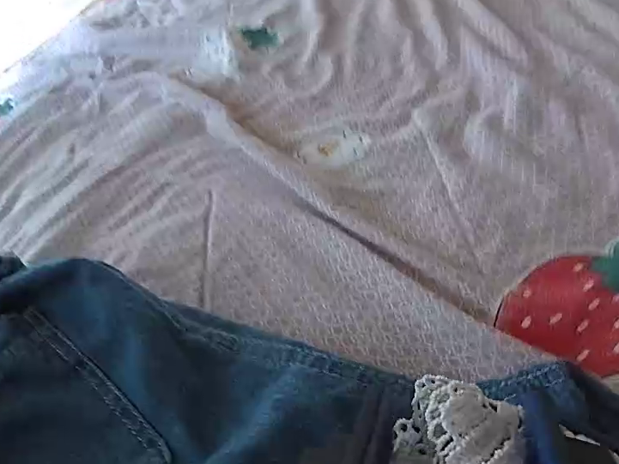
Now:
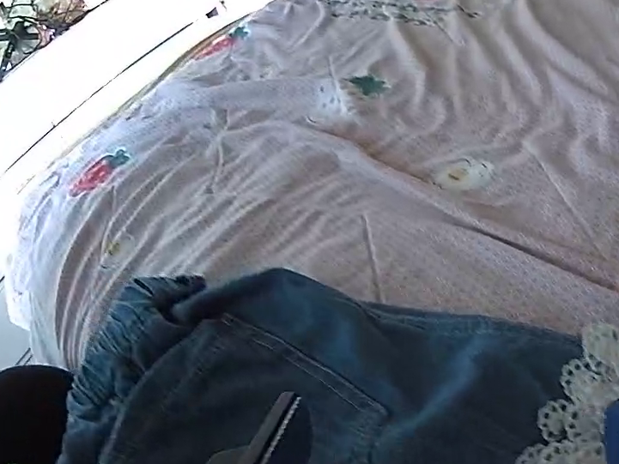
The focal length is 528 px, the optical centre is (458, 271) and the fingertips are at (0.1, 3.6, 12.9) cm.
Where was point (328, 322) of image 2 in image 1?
[119, 336]
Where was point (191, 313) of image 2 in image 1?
out of view
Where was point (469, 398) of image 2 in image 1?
[257, 455]
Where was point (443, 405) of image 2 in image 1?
[226, 460]
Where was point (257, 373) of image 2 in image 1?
[48, 387]
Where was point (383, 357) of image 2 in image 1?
[177, 384]
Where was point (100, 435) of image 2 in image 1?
out of view
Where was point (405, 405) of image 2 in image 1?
[191, 451]
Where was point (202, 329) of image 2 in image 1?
out of view
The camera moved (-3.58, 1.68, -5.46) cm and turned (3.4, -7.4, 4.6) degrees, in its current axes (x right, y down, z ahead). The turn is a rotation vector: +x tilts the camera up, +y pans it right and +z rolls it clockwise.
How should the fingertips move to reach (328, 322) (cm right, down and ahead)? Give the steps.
Same point in image 1: (119, 336)
Lens distortion: too large to triangulate
Depth by eye: about 21.4 cm
Right of the camera = (x - centre x) * depth / focal length = (328 - 458) * 21.4 / 528 = -5.3 cm
Down from the camera = (y - centre y) * depth / focal length = (322 - 271) * 21.4 / 528 = 2.1 cm
From the fingertips = (right, down, depth) - fingertips = (-5.3, 2.1, 21.4) - (0.1, 3.6, 12.9) = (-5.4, -1.5, 8.5) cm
Between the fingers? no
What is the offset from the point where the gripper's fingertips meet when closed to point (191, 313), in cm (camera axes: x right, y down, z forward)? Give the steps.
Same point in image 1: out of view, so can't triangulate
Depth by eye: about 22.0 cm
Right of the camera: about -12.2 cm
Down from the camera: about 1.9 cm
From the fingertips = (right, down, depth) - fingertips = (-12.2, 1.9, 22.0) - (0.1, 3.6, 12.9) = (-12.3, -1.7, 9.1) cm
Between the fingers? no
